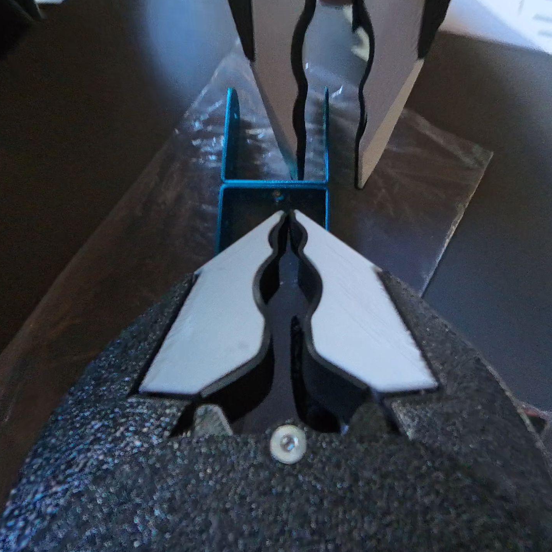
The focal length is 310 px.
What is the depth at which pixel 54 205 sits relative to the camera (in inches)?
7.53

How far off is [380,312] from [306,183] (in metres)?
0.10

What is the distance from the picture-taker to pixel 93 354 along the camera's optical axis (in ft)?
0.58

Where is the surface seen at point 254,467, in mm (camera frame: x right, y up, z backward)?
(-3, -29, -52)

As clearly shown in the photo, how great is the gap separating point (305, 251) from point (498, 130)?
0.17 metres

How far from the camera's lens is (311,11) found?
0.12 m

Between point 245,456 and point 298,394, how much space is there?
11.7 cm

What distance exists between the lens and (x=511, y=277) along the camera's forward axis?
0.16 meters

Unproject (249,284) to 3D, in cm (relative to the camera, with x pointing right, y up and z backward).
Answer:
(-0.7, -0.2, -9.2)

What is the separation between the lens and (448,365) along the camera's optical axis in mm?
68

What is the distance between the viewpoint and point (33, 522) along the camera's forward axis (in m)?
0.05

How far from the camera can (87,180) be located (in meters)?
0.19

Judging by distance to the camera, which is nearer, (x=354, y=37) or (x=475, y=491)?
(x=475, y=491)

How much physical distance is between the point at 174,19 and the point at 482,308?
10.61 inches

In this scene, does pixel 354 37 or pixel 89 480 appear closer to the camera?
pixel 89 480

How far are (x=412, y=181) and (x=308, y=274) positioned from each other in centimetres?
11.5

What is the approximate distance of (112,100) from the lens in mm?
199

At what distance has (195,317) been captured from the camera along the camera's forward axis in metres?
0.08

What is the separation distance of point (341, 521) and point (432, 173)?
18.0 cm

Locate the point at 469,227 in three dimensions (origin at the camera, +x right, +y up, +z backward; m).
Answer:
(0.110, 0.028, -0.168)
